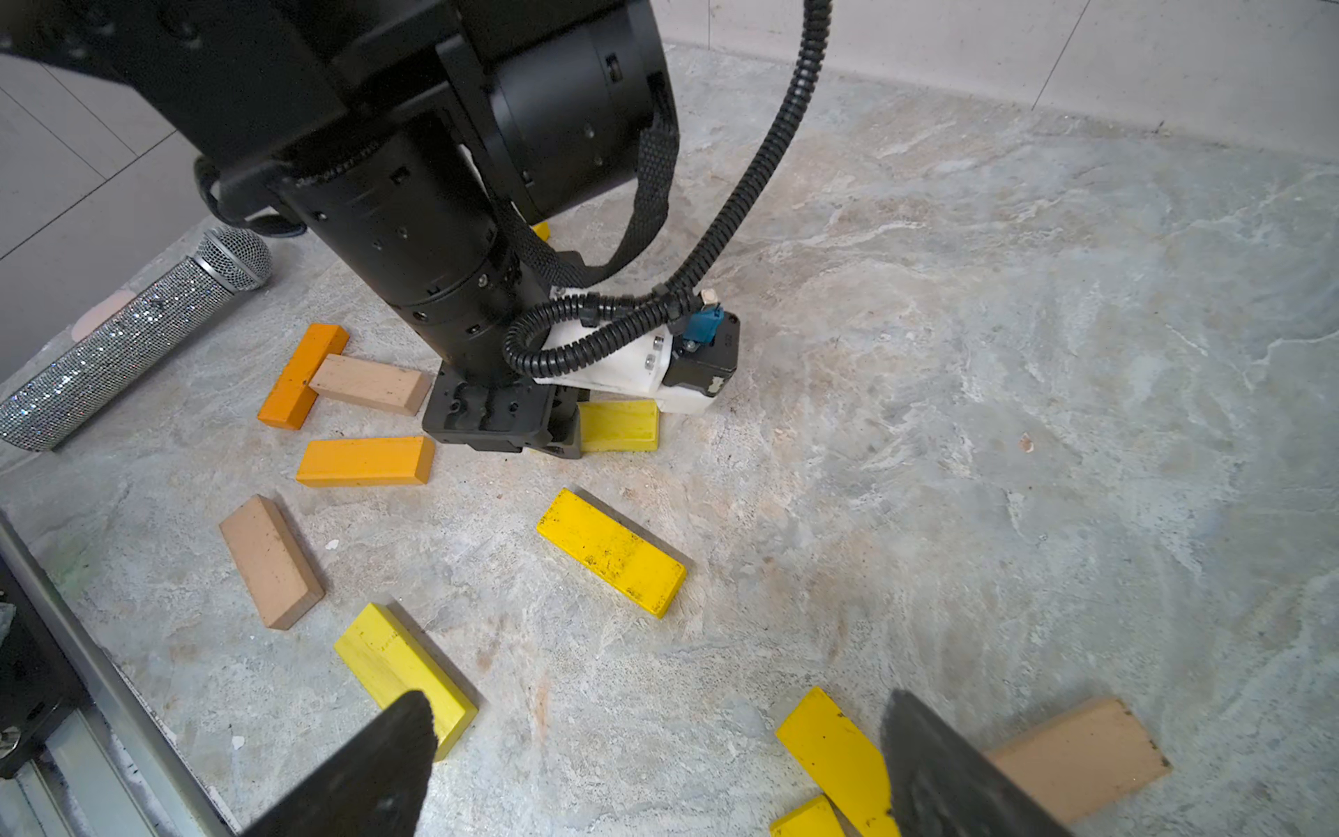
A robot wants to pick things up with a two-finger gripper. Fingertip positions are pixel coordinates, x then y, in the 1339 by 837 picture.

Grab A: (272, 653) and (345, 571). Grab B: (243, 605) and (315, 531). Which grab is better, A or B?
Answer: B

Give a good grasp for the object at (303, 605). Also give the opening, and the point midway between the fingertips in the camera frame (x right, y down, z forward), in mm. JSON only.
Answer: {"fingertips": [[241, 592], [310, 530]], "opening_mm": 54, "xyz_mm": [-253, 75, 319]}

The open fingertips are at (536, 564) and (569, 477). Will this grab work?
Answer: No

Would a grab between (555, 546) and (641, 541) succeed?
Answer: No

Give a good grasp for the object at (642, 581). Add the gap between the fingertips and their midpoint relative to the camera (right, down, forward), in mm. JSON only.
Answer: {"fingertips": [[587, 593], [635, 514]], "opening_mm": 52, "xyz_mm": [-23, 63, 287]}

